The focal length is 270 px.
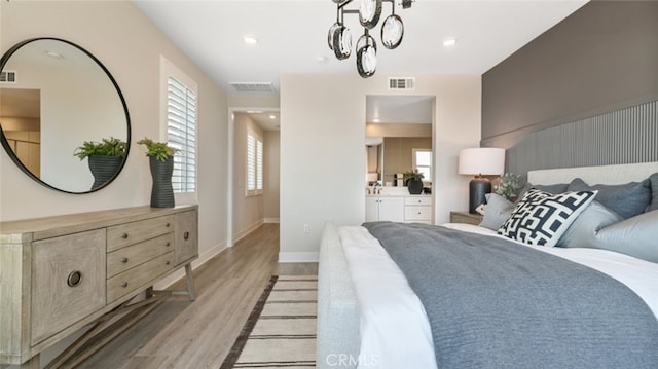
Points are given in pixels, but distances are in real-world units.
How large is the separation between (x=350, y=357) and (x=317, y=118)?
3274 millimetres

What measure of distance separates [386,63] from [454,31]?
915 millimetres

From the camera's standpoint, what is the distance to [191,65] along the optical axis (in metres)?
3.46

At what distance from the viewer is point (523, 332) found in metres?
0.84

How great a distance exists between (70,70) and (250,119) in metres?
4.36

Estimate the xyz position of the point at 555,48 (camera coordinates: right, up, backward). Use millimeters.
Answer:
(2192, 1312, -2648)

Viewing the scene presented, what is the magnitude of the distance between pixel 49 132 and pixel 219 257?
108 inches

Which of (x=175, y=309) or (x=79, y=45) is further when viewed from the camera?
(x=175, y=309)

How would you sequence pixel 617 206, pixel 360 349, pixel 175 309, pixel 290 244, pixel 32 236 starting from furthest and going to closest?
pixel 290 244
pixel 175 309
pixel 617 206
pixel 32 236
pixel 360 349

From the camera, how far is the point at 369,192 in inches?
179

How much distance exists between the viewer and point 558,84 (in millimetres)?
2609

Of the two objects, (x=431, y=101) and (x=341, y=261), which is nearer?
(x=341, y=261)

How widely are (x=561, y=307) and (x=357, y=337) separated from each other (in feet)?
2.21

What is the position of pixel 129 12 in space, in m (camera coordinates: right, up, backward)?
(-1.70, 1.46, -2.33)

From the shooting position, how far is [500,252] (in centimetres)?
129

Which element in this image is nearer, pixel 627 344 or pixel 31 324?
pixel 627 344

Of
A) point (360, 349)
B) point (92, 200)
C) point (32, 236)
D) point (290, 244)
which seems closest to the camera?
point (360, 349)

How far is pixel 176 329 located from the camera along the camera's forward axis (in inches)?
79.2

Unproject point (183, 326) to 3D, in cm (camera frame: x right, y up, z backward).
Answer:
(-109, -106, -205)

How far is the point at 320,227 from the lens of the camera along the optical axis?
12.6ft

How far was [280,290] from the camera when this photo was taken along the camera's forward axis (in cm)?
274

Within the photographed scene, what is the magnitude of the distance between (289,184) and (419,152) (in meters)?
2.64

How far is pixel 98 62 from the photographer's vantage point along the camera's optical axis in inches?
78.5
